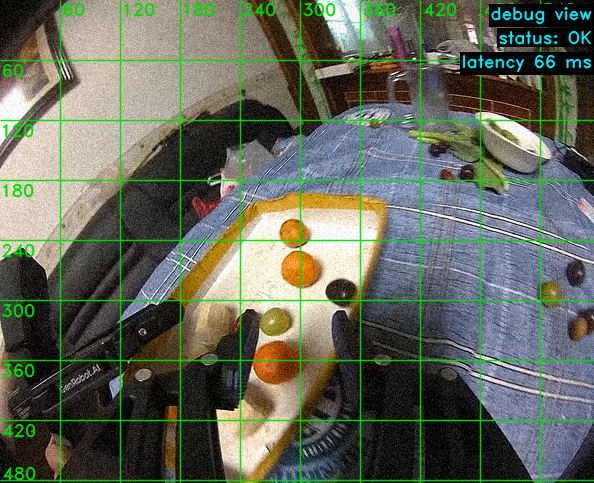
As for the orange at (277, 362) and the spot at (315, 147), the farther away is the spot at (315, 147).
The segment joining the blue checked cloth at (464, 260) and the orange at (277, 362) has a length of 19.0 centimeters.
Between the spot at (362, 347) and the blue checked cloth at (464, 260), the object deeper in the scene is the blue checked cloth at (464, 260).
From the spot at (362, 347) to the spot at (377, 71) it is 116.3 centimeters.
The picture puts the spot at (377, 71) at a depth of 74.2 centimeters.
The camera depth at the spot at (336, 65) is 82.1 centimeters.
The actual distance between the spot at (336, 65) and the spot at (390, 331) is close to 120.8 centimeters.
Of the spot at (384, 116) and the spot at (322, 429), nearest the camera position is the spot at (322, 429).
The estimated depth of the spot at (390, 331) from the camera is 16.4 centimeters.
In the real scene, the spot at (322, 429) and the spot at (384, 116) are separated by 59.7 centimeters, point to point.
